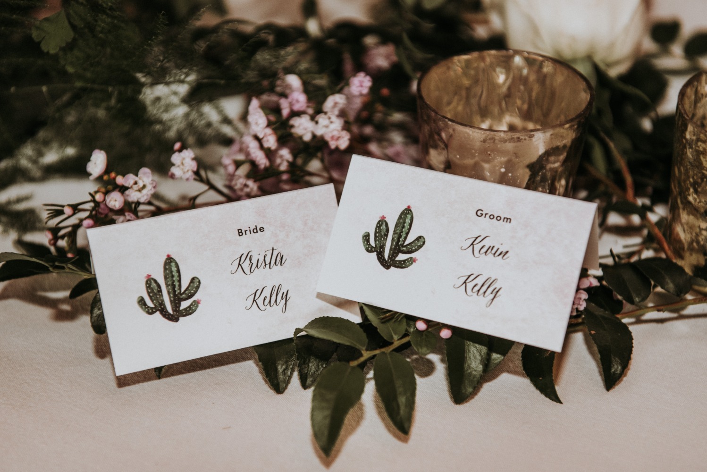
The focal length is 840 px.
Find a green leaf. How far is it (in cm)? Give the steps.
Pixel: (334, 402)
Opposite edges: (319, 448), (346, 364)
Apparent span = sqrt((346 - 319)**2 + (448 - 364)**2) = 88 px
True span ~ 2.9 cm
Distance = focal length * true span / apparent span = 840 * 2.9 / 88 = 27.7 cm
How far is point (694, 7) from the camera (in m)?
0.42
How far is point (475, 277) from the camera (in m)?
0.30
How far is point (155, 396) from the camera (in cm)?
32.1
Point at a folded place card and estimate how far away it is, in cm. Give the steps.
Pixel: (458, 251)
Opposite edges: (333, 225), (594, 265)
Apparent span = sqrt((594 - 333)**2 + (265 - 225)**2) = 264 px
True span ~ 9.5 cm
Distance = focal length * true span / apparent span = 840 * 9.5 / 264 = 30.2 cm
